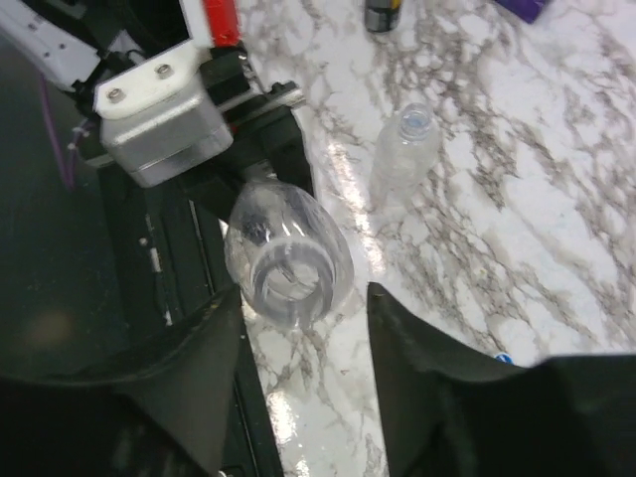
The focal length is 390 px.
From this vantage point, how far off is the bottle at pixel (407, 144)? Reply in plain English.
The picture puts the bottle at pixel (407, 144) at a depth of 37.2cm.
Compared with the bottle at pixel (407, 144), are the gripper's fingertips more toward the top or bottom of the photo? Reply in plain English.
The gripper's fingertips are closer to the bottom edge than the bottle at pixel (407, 144).
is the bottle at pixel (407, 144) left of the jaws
no
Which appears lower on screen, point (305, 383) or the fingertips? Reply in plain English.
Point (305, 383) is lower in the image.
